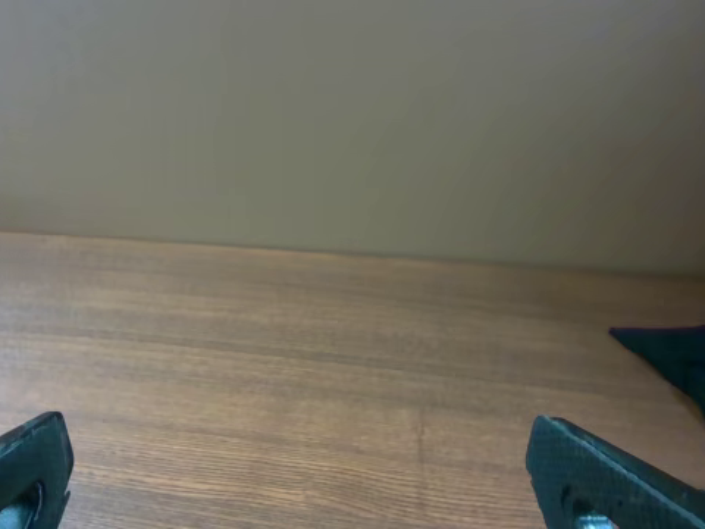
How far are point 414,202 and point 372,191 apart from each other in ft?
0.179

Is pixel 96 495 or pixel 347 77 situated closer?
pixel 96 495

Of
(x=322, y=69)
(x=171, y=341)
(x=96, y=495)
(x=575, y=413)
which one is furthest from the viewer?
(x=322, y=69)

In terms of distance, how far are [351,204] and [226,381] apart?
294mm

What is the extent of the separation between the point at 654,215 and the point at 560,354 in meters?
0.267

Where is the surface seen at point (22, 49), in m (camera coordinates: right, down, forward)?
(-0.380, -0.248, 0.511)

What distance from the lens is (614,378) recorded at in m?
0.439

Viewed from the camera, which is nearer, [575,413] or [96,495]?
[96,495]

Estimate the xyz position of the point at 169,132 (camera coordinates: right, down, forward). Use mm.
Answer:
(-222, -160, 559)

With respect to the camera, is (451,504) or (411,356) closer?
(451,504)

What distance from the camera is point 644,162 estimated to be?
57.8cm

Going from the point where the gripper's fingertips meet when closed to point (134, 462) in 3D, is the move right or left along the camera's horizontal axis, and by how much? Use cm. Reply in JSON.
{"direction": "left", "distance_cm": 13.8}

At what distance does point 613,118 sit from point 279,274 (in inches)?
16.36

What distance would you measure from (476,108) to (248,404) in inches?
15.80

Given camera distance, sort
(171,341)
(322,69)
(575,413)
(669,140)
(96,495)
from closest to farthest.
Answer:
1. (96,495)
2. (575,413)
3. (171,341)
4. (322,69)
5. (669,140)

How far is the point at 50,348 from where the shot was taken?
40.5 cm

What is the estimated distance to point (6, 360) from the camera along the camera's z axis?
385 millimetres

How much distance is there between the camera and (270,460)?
32.1 centimetres

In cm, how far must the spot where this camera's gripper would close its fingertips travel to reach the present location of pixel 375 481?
24.7

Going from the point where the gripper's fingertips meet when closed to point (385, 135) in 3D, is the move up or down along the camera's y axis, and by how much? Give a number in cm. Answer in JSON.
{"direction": "up", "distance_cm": 18.4}

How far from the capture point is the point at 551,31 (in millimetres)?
509

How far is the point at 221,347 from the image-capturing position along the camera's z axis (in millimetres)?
430

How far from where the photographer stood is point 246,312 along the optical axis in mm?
489

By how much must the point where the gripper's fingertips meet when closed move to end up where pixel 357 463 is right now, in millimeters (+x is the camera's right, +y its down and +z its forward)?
(12, 102, 233)

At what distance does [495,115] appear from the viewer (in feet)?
1.807

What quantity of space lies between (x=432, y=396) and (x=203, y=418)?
0.600 ft

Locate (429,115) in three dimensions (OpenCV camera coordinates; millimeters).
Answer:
(86, -169, 550)
